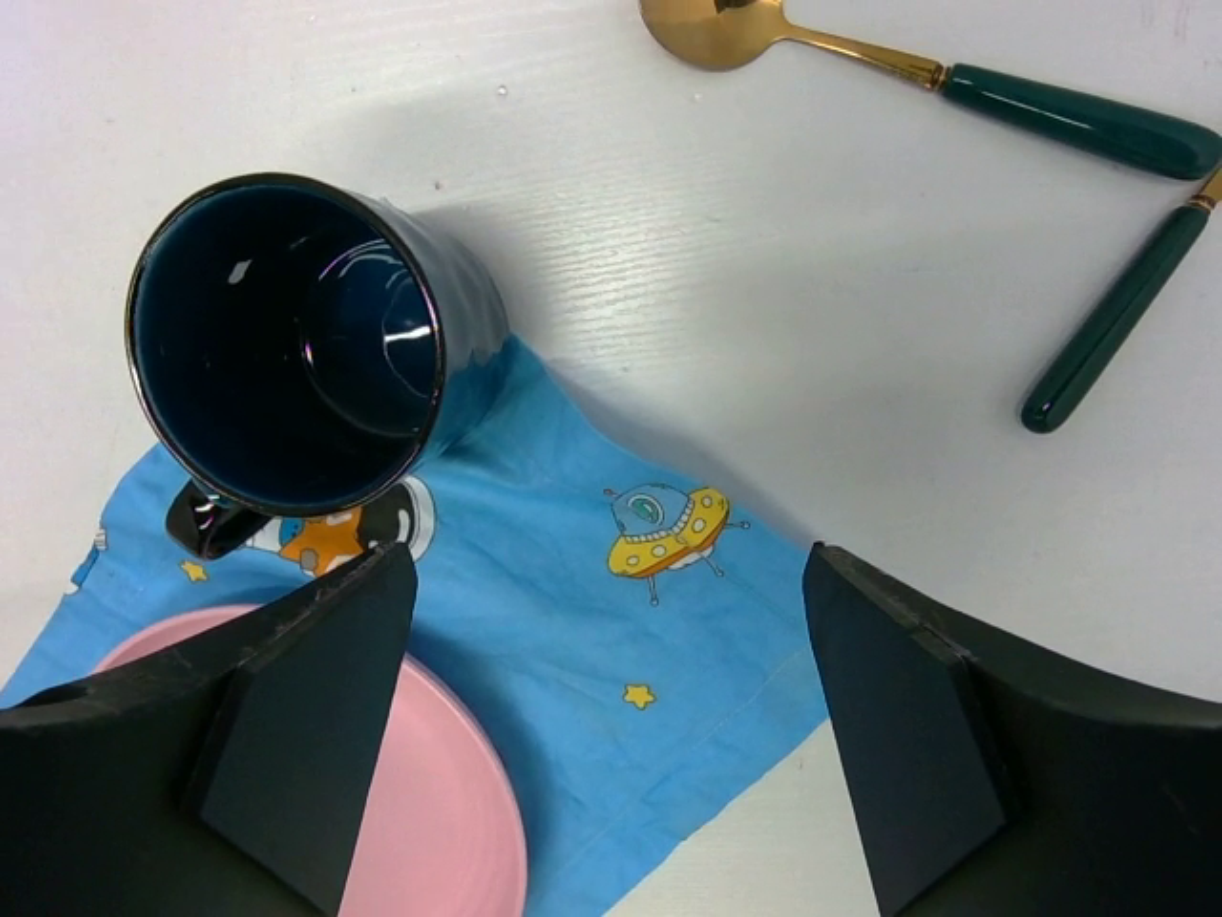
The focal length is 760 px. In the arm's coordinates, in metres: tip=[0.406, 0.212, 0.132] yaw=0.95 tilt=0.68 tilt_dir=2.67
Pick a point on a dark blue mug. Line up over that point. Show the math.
Dark blue mug: pixel (306, 346)
Where the gripper would land: (651, 448)
Gap right in the image ≈ -0.125 m
Gap up in the image ≈ 0.039 m
Image right, in the arm's axes = (cos(yaw), sin(yaw)) = (cos(0.95), sin(0.95)) = (0.582, 0.813)
Image up, in the arm's axes = (-sin(yaw), cos(yaw)) = (-0.813, 0.582)
Move = gap right × image right + gap up × image up = -0.125 × (0.582, 0.813) + 0.039 × (-0.813, 0.582) = (-0.104, -0.079) m
New position = tip + move = (0.406, 0.212) + (-0.104, -0.079) = (0.302, 0.133) m
Length of the move = √((-0.104)² + (-0.079)²) = 0.131 m
Already lined up (within 0.02 m)? 0.131 ≥ 0.02, so no
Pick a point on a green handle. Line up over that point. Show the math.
Green handle: pixel (1070, 117)
Where the gripper would land: (651, 448)
Gap right in the image ≈ 0.130 m
Gap up in the image ≈ 0.107 m
Image right, in the arm's axes = (cos(yaw), sin(yaw)) = (cos(0.95), sin(0.95)) = (0.582, 0.813)
Image up, in the arm's axes = (-sin(yaw), cos(yaw)) = (-0.813, 0.582)
Move = gap right × image right + gap up × image up = 0.130 × (0.582, 0.813) + 0.107 × (-0.813, 0.582) = (-0.011, 0.168) m
New position = tip + move = (0.406, 0.212) + (-0.011, 0.168) = (0.395, 0.380) m
Length of the move = √((-0.011)² + 0.168²) = 0.168 m
Already lined up (within 0.02 m)? 0.168 ≥ 0.02, so no
